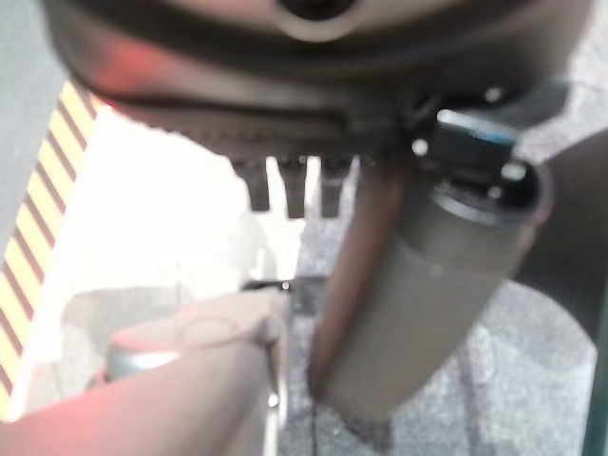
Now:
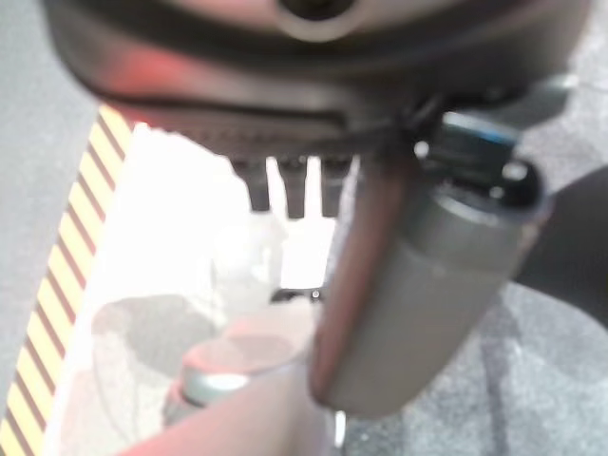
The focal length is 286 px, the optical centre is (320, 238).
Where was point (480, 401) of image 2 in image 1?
[452, 391]
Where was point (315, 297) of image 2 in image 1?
[285, 289]
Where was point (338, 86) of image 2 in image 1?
on the gripper
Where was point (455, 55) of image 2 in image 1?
on the gripper
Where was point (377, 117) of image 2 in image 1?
on the gripper
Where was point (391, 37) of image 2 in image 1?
on the gripper
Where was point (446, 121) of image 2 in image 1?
on the gripper
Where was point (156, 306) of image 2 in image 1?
[118, 300]
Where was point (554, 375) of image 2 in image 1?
[526, 365]
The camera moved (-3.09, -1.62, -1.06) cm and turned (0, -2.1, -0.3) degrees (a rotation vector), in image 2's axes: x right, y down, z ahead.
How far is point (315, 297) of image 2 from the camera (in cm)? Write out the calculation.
In image 1: (285, 289)
Lens distortion: small
Corrected for the turn = (285, 289) rotated by (0, 2.1, 0.3) degrees = (295, 289)
Disparity in x = 295 - 315 = -20 px
Pixels from centre = 295 - 320 = -25 px
Depth = (focal length · move right - pixels from centre · move ahead) / disparity = (286 · (-3.09) - (-25) · (-1.06)) / (-20) = (-883.74 - 26.5) / (-20) = -910.24 / (-20) = 45.5 cm
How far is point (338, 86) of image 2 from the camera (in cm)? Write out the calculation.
In image 1: it moves with the camera, so can't triangulate
Depth by eye ≈ 4.5 cm
